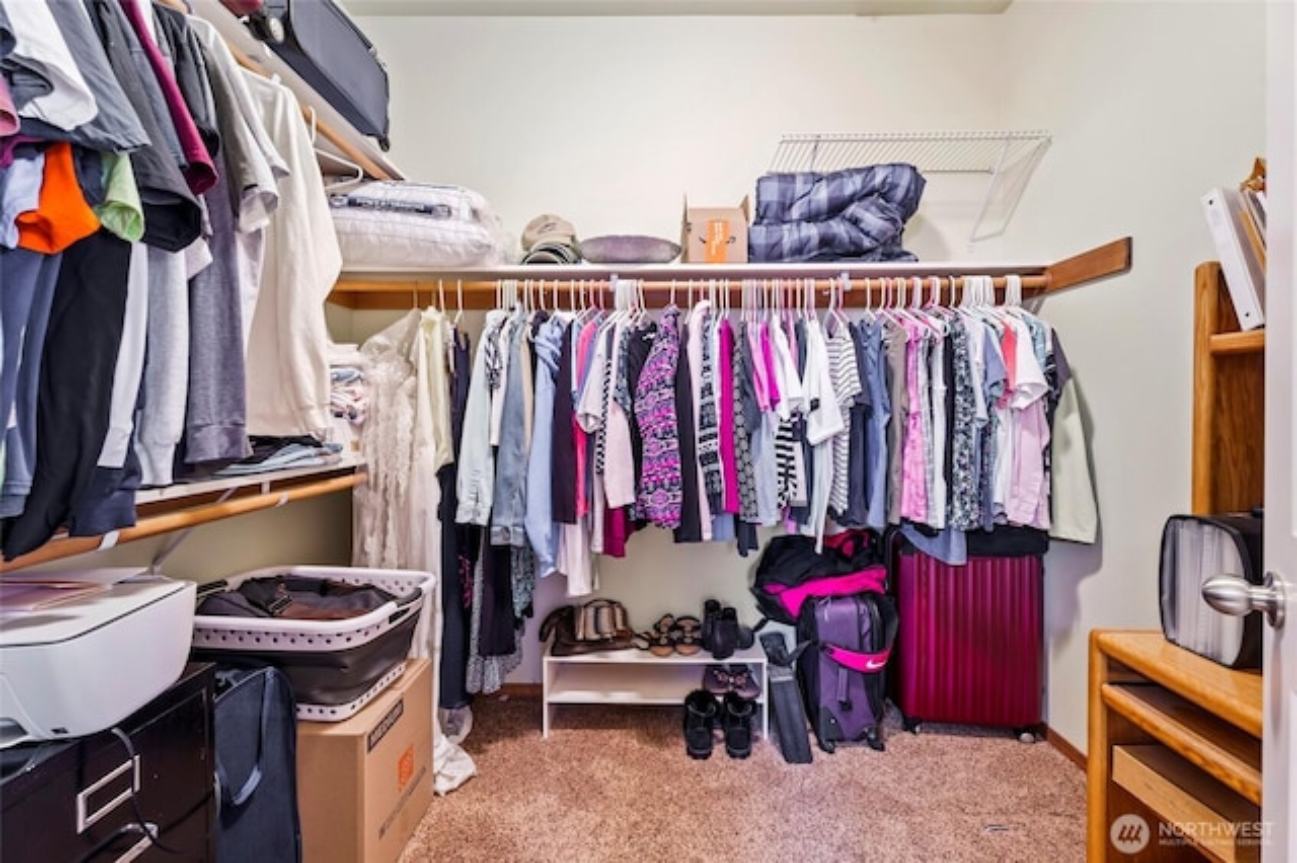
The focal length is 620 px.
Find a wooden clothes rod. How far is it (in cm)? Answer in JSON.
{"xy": [708, 280], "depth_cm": 199.7}
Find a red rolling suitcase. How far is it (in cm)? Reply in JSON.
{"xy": [969, 641], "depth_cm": 198.8}
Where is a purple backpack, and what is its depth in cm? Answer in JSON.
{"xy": [846, 665], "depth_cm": 195.8}
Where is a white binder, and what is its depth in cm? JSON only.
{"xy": [1237, 256], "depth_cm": 119.9}
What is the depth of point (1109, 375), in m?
1.761
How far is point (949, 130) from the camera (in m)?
2.268
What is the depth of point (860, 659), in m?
1.951
